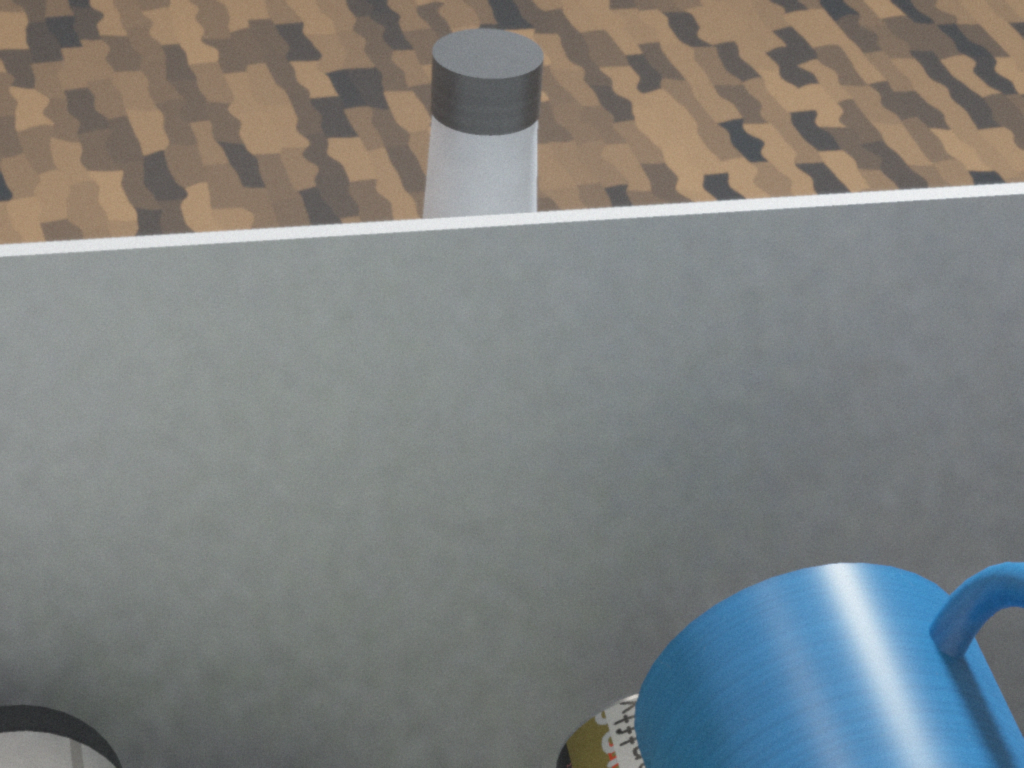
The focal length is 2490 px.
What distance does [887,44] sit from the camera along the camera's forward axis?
2.614 m

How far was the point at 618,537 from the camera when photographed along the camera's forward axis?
2.227 ft

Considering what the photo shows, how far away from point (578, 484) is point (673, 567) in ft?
0.140

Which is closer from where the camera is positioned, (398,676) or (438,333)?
(438,333)

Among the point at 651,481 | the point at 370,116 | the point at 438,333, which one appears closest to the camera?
the point at 438,333

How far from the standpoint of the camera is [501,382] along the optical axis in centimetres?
64.2

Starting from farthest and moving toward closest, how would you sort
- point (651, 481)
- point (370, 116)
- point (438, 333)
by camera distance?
1. point (370, 116)
2. point (651, 481)
3. point (438, 333)

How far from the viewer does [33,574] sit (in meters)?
0.645

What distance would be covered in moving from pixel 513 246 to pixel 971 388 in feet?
0.461

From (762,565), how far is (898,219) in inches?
4.43

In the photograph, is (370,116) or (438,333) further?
(370,116)

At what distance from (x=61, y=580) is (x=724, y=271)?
0.622ft

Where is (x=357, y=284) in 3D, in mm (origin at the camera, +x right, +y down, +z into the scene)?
(-38, -25, 616)

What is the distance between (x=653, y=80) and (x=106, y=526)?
1923 mm

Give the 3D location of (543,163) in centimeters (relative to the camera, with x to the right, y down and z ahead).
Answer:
(3.0, -20.9, 236.2)

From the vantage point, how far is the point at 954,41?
262.8 cm

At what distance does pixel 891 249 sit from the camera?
64.4 cm

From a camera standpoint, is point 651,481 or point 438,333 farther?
point 651,481

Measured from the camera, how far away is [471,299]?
0.626 m

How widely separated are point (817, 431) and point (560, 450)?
0.234 feet

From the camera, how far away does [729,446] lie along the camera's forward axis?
2.195ft

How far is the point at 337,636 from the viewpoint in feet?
2.224

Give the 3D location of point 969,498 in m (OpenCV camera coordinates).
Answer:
(0.128, 0.032, 0.697)
